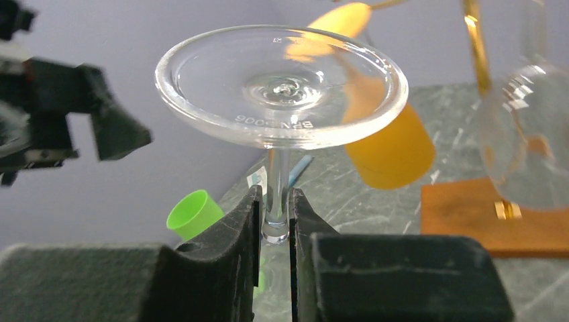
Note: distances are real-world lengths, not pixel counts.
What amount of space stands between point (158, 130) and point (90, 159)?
153mm

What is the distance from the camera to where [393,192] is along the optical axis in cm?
51.4

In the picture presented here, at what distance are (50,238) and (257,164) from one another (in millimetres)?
498

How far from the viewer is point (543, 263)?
0.325m

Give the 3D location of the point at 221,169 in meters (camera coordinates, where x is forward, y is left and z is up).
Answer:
(0.819, 0.191, -0.027)

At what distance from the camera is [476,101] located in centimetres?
58.5

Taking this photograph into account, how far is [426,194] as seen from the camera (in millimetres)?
452

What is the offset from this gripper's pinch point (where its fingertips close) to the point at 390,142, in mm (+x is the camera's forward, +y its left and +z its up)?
(120, -99, 34)

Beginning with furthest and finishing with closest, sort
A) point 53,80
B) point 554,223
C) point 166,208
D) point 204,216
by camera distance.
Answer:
1. point 166,208
2. point 204,216
3. point 554,223
4. point 53,80

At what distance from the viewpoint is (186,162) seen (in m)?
0.755

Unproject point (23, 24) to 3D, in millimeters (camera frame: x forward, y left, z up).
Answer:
(260, 240, 122)

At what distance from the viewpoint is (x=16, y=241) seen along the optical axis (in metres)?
0.559

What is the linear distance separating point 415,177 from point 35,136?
0.354 m

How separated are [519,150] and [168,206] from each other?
0.721m

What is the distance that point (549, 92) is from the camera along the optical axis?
180 mm

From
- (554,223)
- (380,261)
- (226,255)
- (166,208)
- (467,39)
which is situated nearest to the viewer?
(380,261)

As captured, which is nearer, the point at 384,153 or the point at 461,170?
the point at 384,153

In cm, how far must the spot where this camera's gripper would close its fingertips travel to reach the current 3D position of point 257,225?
4.2

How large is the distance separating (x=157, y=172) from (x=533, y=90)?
0.717m

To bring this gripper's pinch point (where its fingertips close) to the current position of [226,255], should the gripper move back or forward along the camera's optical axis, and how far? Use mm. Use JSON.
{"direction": "back", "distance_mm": 85}

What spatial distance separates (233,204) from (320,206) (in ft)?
0.868

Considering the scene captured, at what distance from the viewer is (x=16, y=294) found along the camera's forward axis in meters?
0.031

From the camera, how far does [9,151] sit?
7.24 inches

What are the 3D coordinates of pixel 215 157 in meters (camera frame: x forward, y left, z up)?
(0.803, 0.206, 0.006)

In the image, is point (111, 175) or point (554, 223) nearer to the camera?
point (554, 223)

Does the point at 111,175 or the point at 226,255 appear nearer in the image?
the point at 226,255

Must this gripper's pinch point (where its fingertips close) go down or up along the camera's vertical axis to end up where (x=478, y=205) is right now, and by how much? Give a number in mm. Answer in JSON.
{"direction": "down", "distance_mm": 44}
